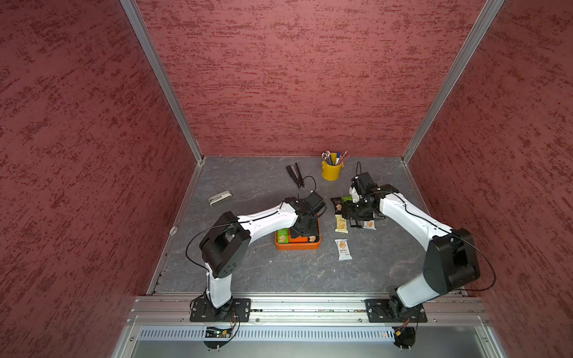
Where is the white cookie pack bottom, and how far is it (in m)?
(344, 253), 0.876 m
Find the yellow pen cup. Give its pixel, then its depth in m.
(331, 173), 1.109 m
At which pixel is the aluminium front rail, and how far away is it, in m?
(266, 310), 0.767 m
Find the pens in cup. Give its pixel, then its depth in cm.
(336, 158), 109.4 cm
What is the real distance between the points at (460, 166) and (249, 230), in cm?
87.9
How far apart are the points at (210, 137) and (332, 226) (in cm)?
78.9
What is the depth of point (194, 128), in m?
1.13
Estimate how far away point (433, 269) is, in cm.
46.7
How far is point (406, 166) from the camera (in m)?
1.27
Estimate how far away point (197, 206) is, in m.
1.05
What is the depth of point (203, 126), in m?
1.11
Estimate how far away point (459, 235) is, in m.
0.46
